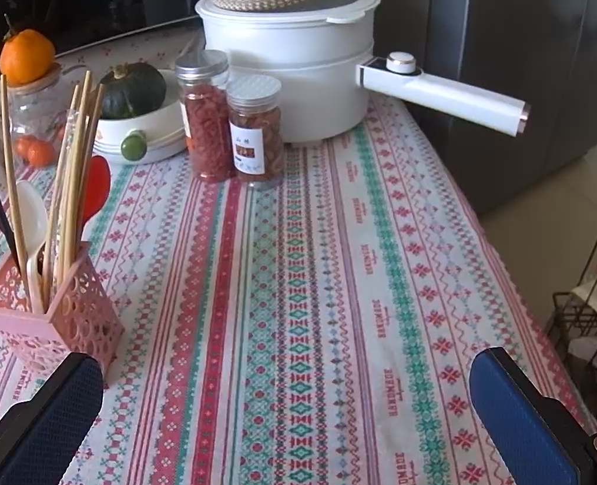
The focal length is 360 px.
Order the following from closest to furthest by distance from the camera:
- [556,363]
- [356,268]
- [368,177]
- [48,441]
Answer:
[48,441]
[556,363]
[356,268]
[368,177]

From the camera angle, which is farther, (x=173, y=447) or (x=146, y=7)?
(x=146, y=7)

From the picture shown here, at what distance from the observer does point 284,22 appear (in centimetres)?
41.7

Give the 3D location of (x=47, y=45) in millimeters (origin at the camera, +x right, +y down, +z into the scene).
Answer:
(-335, -259, 461)

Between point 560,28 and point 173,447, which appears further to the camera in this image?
point 560,28

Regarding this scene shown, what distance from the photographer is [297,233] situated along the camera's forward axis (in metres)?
0.443

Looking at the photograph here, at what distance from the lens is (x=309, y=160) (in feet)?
1.760

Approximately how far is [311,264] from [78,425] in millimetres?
330

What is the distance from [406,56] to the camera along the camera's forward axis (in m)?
0.477

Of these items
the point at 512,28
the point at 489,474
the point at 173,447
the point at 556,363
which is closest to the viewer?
the point at 489,474

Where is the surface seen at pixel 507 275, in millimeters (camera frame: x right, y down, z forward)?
(206, 34, 389)

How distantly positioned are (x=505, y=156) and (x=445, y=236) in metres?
0.486

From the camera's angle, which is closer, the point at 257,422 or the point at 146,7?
the point at 257,422

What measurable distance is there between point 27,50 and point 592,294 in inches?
29.74

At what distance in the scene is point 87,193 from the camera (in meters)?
0.270

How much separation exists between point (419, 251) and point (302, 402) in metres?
0.193

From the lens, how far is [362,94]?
542 millimetres

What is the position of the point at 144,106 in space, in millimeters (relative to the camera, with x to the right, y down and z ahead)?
(-195, -171, 505)

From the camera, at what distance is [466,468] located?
255 mm

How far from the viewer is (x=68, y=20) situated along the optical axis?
531 mm

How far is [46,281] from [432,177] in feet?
1.413

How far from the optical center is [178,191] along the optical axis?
19.48 inches

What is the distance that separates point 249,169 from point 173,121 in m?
0.123
